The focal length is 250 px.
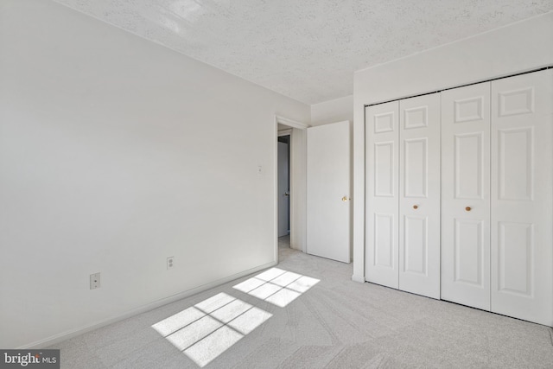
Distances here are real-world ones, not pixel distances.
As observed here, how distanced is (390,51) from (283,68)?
3.87ft

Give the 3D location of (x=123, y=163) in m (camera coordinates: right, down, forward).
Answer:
(-1.37, -0.19, 2.28)

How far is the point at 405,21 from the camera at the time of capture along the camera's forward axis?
85.9 inches

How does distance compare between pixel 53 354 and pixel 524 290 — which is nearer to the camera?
pixel 53 354

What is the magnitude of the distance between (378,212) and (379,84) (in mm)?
1511

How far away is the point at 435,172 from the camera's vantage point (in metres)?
2.66

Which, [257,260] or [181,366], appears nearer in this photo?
[181,366]

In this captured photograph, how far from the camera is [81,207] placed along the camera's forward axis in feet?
6.70

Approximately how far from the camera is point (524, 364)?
5.54ft

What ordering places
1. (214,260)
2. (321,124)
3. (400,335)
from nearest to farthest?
(400,335), (214,260), (321,124)

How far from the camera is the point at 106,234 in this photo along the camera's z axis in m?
2.16

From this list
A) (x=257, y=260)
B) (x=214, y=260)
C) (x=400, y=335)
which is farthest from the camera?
(x=257, y=260)

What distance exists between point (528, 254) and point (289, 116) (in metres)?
3.21

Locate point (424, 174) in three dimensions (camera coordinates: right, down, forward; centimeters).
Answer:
(159, -11, 273)

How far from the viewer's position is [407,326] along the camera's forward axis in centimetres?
214

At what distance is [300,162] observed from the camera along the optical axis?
15.0ft

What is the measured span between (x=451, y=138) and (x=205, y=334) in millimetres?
2910

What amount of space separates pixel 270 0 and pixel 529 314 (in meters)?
3.35

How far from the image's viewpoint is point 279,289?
2.89 metres

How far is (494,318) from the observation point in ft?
7.38

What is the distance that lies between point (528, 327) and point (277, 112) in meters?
3.53

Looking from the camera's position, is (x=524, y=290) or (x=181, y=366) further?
(x=524, y=290)

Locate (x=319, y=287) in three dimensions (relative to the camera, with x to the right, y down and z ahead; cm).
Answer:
(50, 120, 296)
